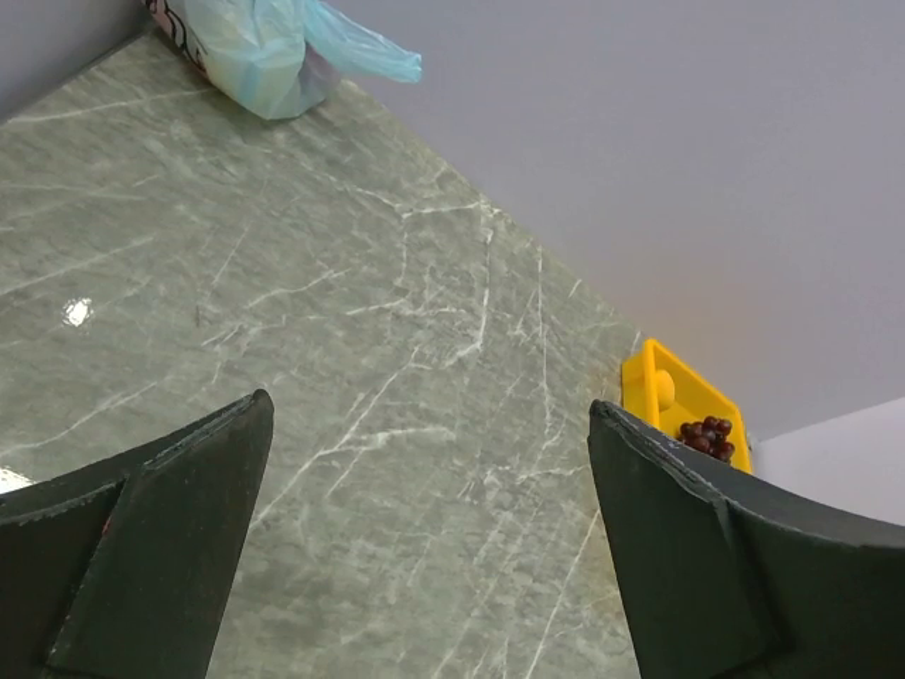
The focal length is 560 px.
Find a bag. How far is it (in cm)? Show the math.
Location: (277, 55)
Endpoints: (190, 59), (420, 59)
Size in pixels = 420 − 190 = 230 px
Real size ≈ 21.9 cm
Distance = focal length × real size ÷ size in pixels = 560 × 21.9 ÷ 230 = 53.3 cm
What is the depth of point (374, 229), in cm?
63.5
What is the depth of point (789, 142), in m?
0.670
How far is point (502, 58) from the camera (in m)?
0.674
